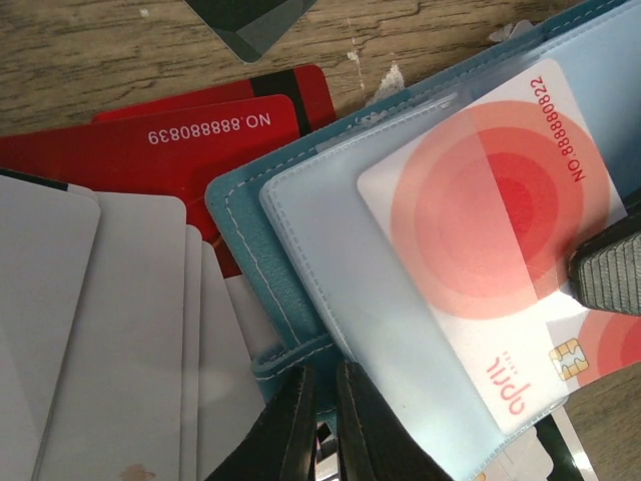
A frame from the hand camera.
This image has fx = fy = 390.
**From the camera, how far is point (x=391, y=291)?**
Approximately 90 mm

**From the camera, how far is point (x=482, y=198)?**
Approximately 96 mm

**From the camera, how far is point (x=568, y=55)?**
Approximately 98 mm

